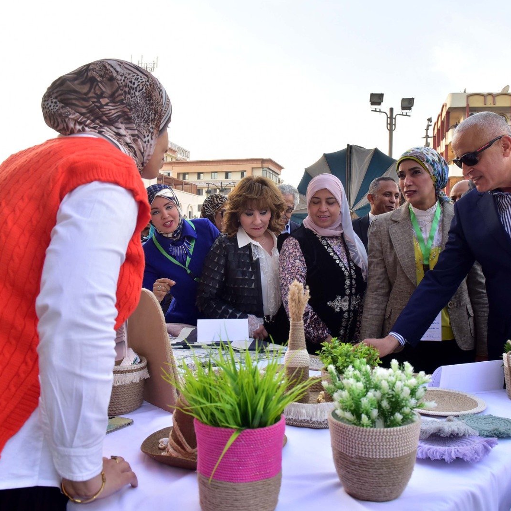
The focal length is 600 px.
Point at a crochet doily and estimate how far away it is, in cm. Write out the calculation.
Pixel: (455, 448)
Endpoints: (419, 449), (497, 442)
Span in the image = √((497 - 419)² + (449 - 442)²) = 78 px
Real span ≈ 15.3 cm
Distance from the camera = focal length · real span / span in the image = 600 · 15.3 / 78 = 117.7 cm
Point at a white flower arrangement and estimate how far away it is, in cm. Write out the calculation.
Pixel: (378, 394)
Endpoints: (326, 390), (435, 404)
Span in the image = √((435 - 326)² + (404 - 390)²) = 110 px
Real span ≈ 18.6 cm
Distance from the camera = focal length · real span / span in the image = 600 · 18.6 / 110 = 101.5 cm
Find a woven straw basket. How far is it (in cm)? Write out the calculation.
Pixel: (374, 458)
Endpoints: (331, 449), (413, 467)
Span in the image = √((413 - 331)² + (467 - 449)²) = 84 px
Real span ≈ 13.8 cm
Distance from the camera = focal length · real span / span in the image = 600 · 13.8 / 84 = 98.6 cm
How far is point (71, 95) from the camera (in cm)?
108.7
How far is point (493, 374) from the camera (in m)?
1.719
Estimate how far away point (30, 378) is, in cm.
95.2
